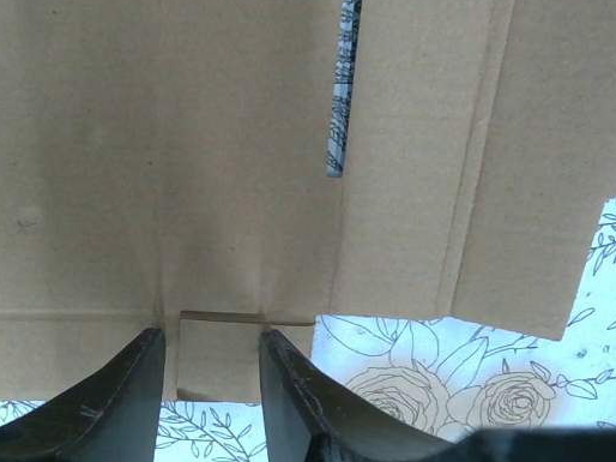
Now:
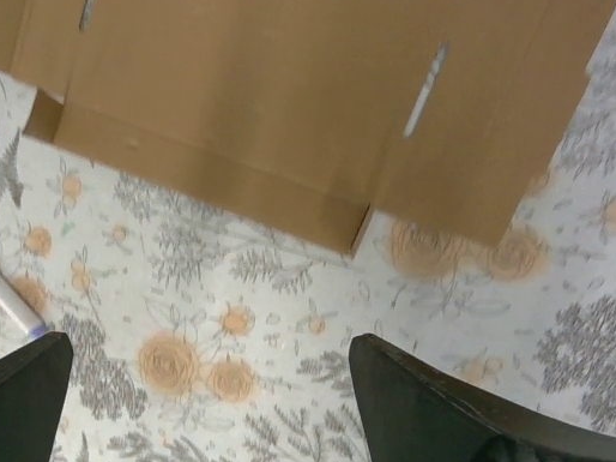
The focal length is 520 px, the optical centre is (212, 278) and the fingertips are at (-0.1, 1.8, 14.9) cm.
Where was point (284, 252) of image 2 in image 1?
out of view
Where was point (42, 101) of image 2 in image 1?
out of view
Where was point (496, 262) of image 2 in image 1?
[495, 419]
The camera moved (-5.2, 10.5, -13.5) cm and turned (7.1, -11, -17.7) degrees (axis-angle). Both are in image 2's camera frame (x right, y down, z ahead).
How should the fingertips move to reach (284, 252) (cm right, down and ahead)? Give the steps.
In image 1: out of view, so can't triangulate
Depth by eye ≈ 30.2 cm
Right of the camera = (x - centre x) × depth / focal length = (284 - 212) × 30.2 / 520 = 4.2 cm
Down from the camera = (y - centre y) × depth / focal length = (252 - 278) × 30.2 / 520 = -1.5 cm
Offset = (right, down, depth) - fingertips = (4.2, -1.5, 30.2) - (-0.1, 1.8, 14.9) = (4.3, -3.3, 15.3) cm
Between the fingers? no
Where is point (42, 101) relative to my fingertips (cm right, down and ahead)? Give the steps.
In image 1: out of view, so can't triangulate
Depth by eye ≈ 29.9 cm
Right of the camera = (x - centre x) × depth / focal length = (42 - 212) × 29.9 / 520 = -9.8 cm
Down from the camera = (y - centre y) × depth / focal length = (101 - 278) × 29.9 / 520 = -10.2 cm
Offset = (right, down, depth) - fingertips = (-9.8, -10.2, 29.9) - (-0.1, 1.8, 14.9) = (-9.7, -12.0, 15.0) cm
Between the fingers? no
